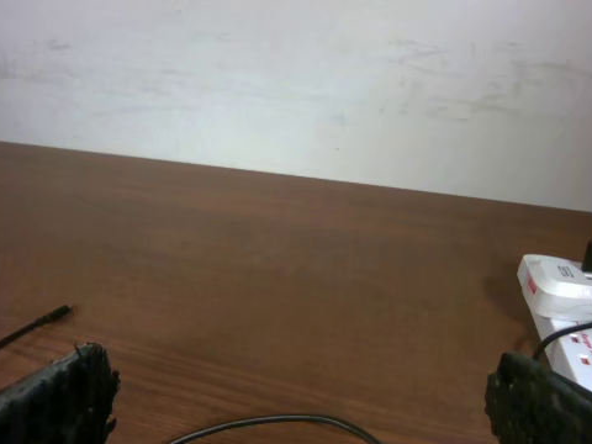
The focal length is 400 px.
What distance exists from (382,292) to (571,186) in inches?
14.43

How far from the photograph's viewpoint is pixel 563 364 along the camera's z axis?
0.955ft

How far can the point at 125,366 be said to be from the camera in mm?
307

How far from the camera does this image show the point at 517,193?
57.6 centimetres

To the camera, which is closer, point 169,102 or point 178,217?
point 178,217

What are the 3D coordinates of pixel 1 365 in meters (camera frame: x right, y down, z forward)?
(-0.222, 0.108, 0.305)

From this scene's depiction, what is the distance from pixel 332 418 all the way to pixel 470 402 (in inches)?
4.04

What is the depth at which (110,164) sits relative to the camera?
0.669 metres

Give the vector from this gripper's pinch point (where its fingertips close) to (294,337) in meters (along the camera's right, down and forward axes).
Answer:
(-0.004, 0.063, 0.243)

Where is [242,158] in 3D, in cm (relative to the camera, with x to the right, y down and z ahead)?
(-8.7, -10.3, 65.3)

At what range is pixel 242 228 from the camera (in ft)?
1.627

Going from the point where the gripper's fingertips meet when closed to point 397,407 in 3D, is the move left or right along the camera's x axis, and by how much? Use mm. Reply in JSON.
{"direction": "right", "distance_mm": 70}

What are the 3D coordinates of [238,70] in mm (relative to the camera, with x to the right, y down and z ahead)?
(-84, -222, 589)

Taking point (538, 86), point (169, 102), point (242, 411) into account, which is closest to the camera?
point (242, 411)

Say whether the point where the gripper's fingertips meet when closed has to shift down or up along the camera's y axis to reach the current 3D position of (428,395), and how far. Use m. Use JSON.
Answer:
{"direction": "down", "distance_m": 0.092}

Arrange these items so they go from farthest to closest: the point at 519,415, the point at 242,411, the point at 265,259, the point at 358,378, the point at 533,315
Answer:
the point at 265,259, the point at 533,315, the point at 358,378, the point at 242,411, the point at 519,415

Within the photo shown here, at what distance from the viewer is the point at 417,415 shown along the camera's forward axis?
27.6cm

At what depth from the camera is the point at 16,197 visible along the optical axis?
557 millimetres

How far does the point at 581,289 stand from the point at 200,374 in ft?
1.008

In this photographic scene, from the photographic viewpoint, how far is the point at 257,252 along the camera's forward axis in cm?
45.2

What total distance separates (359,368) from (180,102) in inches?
19.59

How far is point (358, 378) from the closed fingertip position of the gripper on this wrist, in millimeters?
228

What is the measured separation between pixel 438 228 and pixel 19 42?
0.710m

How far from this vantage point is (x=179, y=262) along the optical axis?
0.431 meters

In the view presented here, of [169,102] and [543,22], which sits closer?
[543,22]

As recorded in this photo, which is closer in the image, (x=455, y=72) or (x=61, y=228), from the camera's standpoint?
(x=61, y=228)

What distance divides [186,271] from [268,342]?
0.430 feet
